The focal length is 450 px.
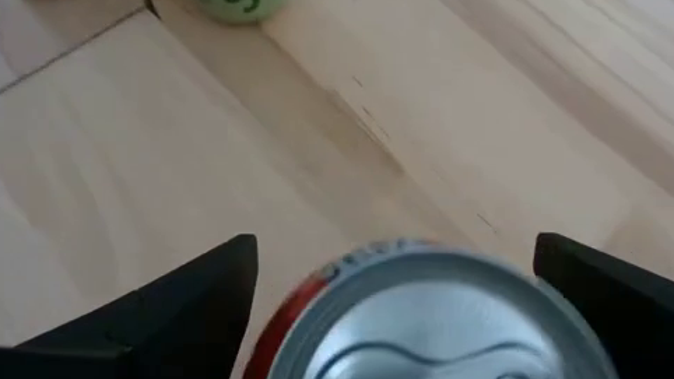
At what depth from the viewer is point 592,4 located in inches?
12.46

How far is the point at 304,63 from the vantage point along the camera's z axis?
0.951 feet

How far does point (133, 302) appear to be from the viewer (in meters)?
0.072

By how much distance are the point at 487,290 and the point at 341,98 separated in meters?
0.222

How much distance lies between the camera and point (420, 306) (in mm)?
71

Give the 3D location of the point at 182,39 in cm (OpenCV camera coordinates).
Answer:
(-10.0, -9.7, 29.5)

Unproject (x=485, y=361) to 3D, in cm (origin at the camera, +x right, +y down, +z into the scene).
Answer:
(2.3, 2.6, 6.8)

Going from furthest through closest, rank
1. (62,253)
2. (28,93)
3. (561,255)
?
(28,93) → (62,253) → (561,255)

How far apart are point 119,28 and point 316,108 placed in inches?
4.51

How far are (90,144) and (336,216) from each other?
0.393 feet

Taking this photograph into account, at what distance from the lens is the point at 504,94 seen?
11.21 inches

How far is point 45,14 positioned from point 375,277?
328 millimetres

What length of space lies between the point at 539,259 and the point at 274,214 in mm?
125

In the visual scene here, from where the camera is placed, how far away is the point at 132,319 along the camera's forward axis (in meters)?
0.067

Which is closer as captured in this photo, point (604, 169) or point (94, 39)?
point (94, 39)

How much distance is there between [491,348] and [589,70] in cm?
28.9

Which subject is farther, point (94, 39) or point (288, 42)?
point (288, 42)

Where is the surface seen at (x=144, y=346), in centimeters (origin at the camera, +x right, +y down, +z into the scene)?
(-2.6, 2.1, 6.4)

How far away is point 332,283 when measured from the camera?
72 mm

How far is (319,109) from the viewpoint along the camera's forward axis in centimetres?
27.8

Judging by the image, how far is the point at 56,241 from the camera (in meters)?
0.199

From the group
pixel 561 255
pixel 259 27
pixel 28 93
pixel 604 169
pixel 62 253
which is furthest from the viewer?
pixel 259 27

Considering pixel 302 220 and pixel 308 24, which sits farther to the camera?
pixel 308 24
